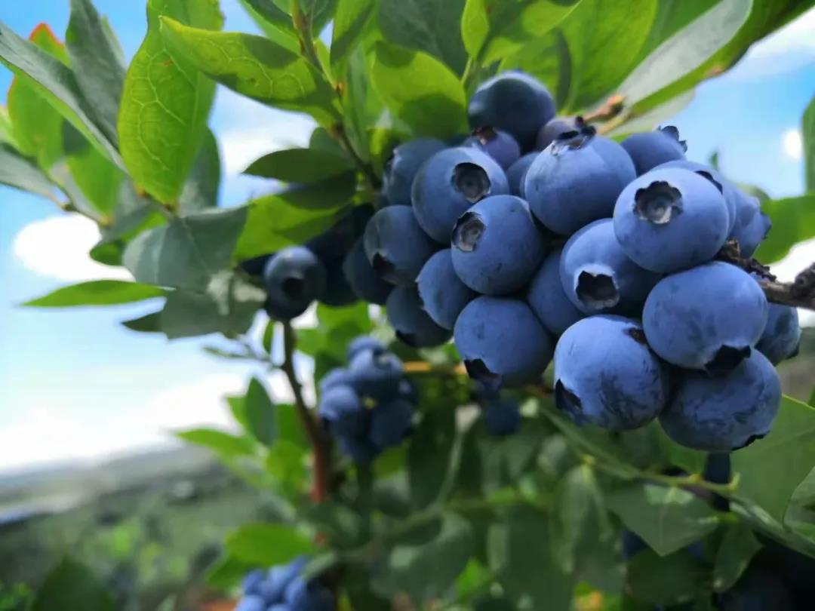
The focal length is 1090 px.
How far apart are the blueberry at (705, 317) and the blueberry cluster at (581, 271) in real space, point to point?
19 mm
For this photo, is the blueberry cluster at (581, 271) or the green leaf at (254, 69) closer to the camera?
The blueberry cluster
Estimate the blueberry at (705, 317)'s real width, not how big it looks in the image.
17 mm
